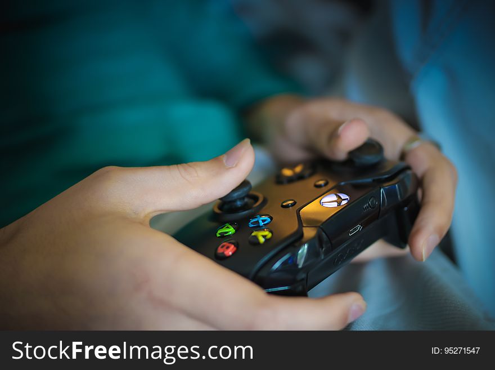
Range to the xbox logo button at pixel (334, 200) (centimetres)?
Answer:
30.6 cm
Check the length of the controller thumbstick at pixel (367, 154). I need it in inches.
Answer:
0.8 in
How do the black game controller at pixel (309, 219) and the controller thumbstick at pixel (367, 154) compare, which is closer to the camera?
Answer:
the black game controller
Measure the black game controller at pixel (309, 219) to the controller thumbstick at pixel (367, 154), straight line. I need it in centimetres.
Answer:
7.1 cm
